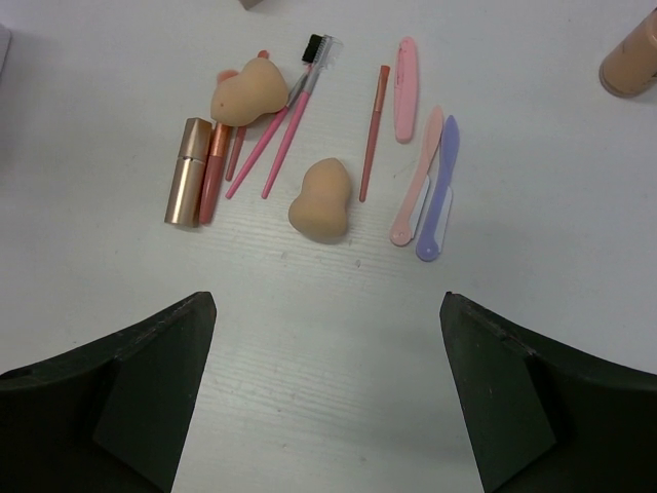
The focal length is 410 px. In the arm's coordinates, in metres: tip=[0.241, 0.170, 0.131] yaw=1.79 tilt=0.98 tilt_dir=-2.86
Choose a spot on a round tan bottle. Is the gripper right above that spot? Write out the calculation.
Round tan bottle: at (628, 71)
Going straight down, the gripper lands at: (346, 299)
Error right in the image ≈ 0.186 m
Error up in the image ≈ 0.144 m
Image right, in the arm's axes = (cos(yaw), sin(yaw)) = (cos(1.79), sin(1.79)) = (-0.217, 0.976)
Image up, in the arm's axes = (-sin(yaw), cos(yaw)) = (-0.976, -0.217)
Move = error right * image right + error up * image up = 0.186 * (-0.217, 0.976) + 0.144 * (-0.976, -0.217) = (-0.181, 0.150) m
Target = tip + move = (0.241, 0.170) + (-0.181, 0.150) = (0.060, 0.320) m
Distance to move = sqrt((-0.181)^2 + 0.150^2) = 0.235 m
Lined up (within 0.02 m)? 0.235 >= 0.02, so no
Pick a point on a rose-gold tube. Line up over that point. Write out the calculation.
Rose-gold tube: at (192, 154)
Going straight down, the gripper lands at: (346, 299)
Error right in the image ≈ -0.109 m
Error up in the image ≈ 0.103 m
Image right, in the arm's axes = (cos(yaw), sin(yaw)) = (cos(1.79), sin(1.79)) = (-0.217, 0.976)
Image up, in the arm's axes = (-sin(yaw), cos(yaw)) = (-0.976, -0.217)
Move = error right * image right + error up * image up = -0.109 * (-0.217, 0.976) + 0.103 * (-0.976, -0.217) = (-0.077, -0.129) m
Target = tip + move = (0.241, 0.170) + (-0.077, -0.129) = (0.164, 0.041) m
Distance to move = sqrt((-0.077)^2 + (-0.129)^2) = 0.150 m
Lined up to begin with (within 0.02 m)? 0.150 >= 0.02, so no
